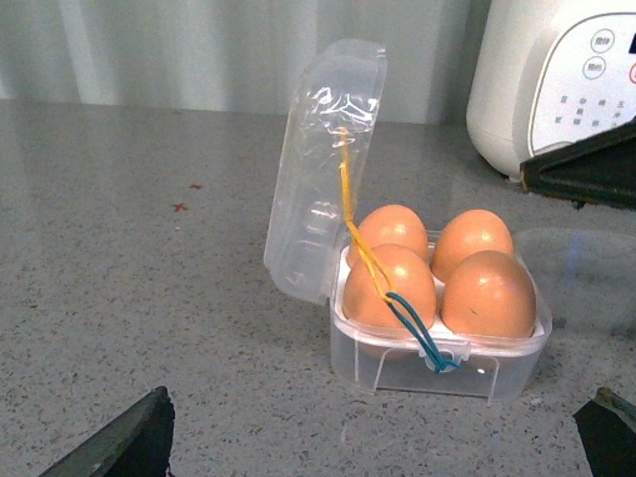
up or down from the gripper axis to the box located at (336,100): up
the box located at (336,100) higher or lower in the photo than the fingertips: higher
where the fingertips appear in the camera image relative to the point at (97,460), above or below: above
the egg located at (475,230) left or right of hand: right
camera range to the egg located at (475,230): 25.5 cm
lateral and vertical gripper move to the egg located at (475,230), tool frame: right by 6.5 cm / down by 2.7 cm
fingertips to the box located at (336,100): 11.3 cm
